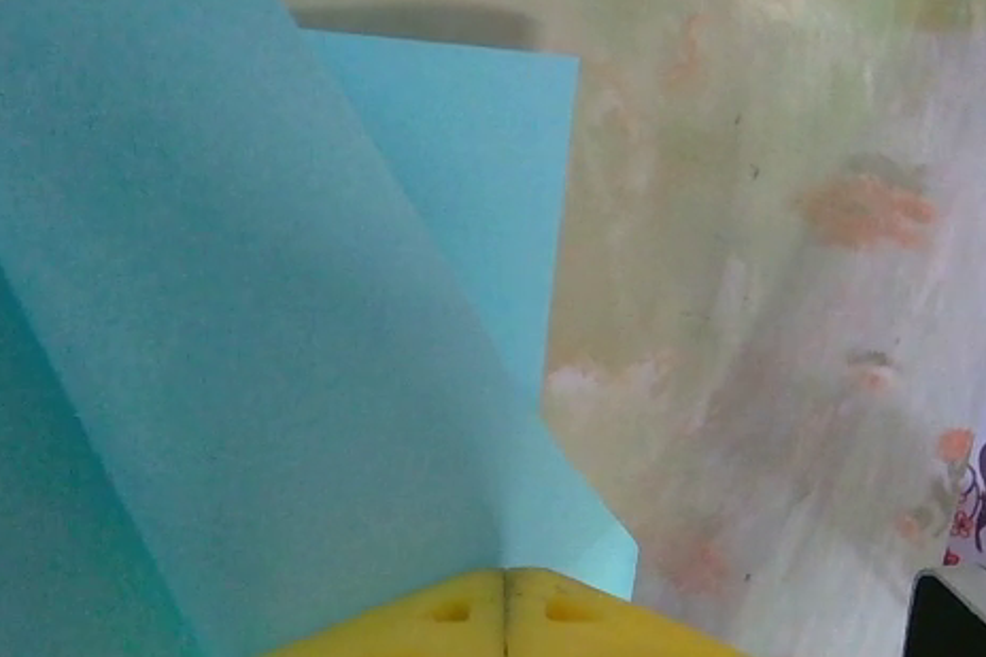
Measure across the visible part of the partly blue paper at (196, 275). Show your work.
Real size ~ 3.0 cm
Edge pixels: (55, 367), (380, 157)
Apparent size = sqrt((380 - 55)**2 + (367 - 157)**2) = 387 px
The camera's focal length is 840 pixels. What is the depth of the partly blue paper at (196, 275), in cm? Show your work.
Distance from the camera = focal length * real size / apparent size = 840 * 3.0 / 387 = 6.5 cm
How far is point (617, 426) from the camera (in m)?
0.147
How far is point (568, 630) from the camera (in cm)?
7.5
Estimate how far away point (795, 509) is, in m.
0.254
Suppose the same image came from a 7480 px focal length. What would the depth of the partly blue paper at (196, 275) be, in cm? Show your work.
Distance from the camera = focal length * real size / apparent size = 7480 * 3.0 / 387 = 58.0 cm
